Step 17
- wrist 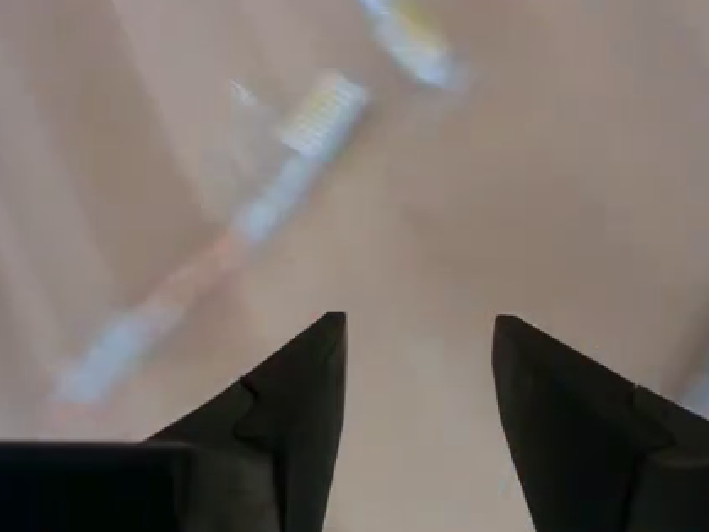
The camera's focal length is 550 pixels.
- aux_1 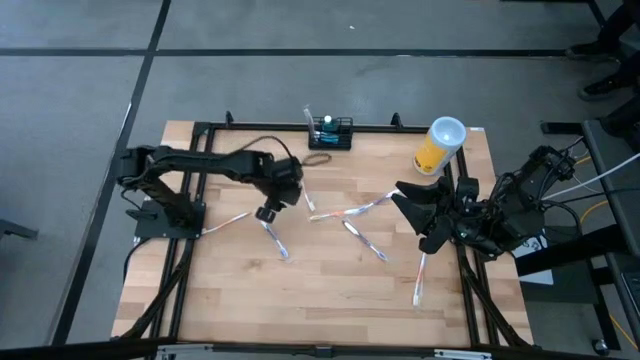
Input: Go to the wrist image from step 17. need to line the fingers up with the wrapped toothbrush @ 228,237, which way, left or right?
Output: Left
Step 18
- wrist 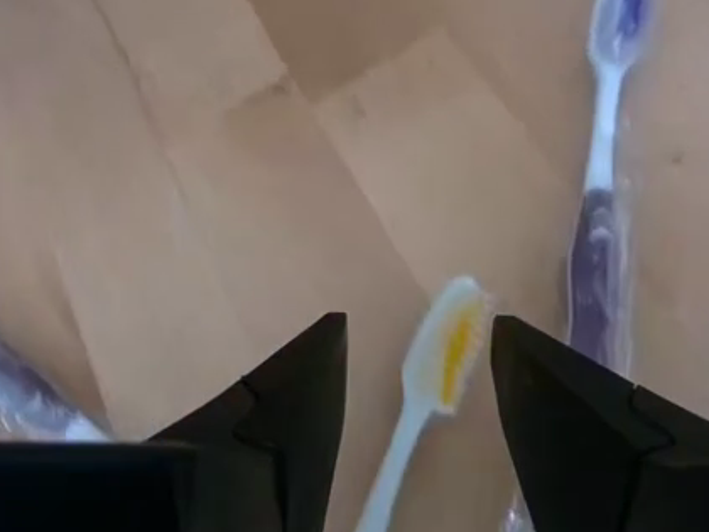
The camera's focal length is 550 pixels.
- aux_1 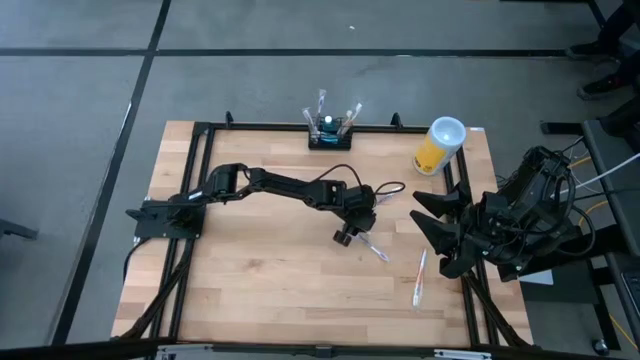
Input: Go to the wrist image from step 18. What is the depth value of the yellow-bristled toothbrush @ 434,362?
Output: 5.3 inches
